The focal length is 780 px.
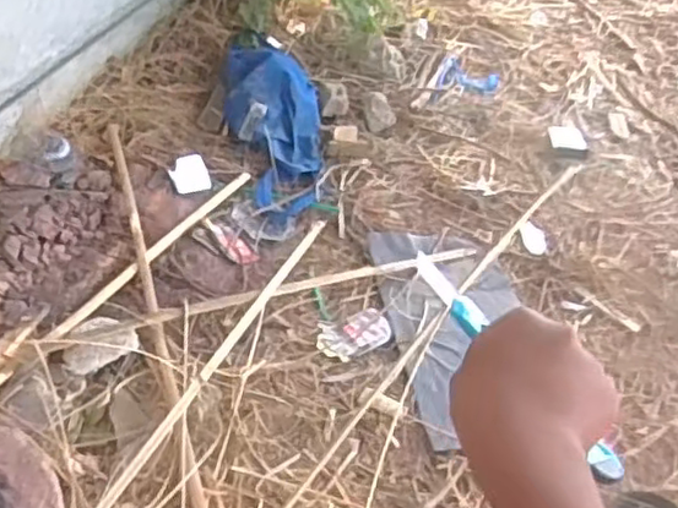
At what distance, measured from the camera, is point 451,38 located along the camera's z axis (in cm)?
172.8

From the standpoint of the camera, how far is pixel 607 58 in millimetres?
1766

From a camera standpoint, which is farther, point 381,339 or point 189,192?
point 189,192

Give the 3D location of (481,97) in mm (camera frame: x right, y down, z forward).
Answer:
(275, -309, 1589)

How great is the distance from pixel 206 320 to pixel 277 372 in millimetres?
128

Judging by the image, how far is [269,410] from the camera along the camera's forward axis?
0.983 meters

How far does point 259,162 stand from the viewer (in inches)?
51.67

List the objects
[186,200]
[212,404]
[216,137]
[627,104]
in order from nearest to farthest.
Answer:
[212,404] → [186,200] → [216,137] → [627,104]

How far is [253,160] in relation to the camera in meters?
1.316

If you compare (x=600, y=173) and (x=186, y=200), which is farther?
(x=600, y=173)

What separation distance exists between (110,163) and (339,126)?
419 millimetres

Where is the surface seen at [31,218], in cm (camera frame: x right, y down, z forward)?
(-45.2, -5.2, 110.3)

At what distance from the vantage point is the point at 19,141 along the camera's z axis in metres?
1.187

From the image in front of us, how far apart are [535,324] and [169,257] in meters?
0.745

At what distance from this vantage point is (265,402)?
0.991 meters

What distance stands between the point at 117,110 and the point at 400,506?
31.91 inches

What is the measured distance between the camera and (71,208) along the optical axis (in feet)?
3.787

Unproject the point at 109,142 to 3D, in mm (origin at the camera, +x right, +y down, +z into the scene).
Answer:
(-382, -186, 1266)

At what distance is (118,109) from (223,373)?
0.572 metres

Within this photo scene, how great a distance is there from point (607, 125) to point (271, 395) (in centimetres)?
93.4

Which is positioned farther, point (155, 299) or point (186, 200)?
point (186, 200)

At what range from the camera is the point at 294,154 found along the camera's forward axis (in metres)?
1.336

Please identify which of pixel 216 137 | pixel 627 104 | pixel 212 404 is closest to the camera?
pixel 212 404
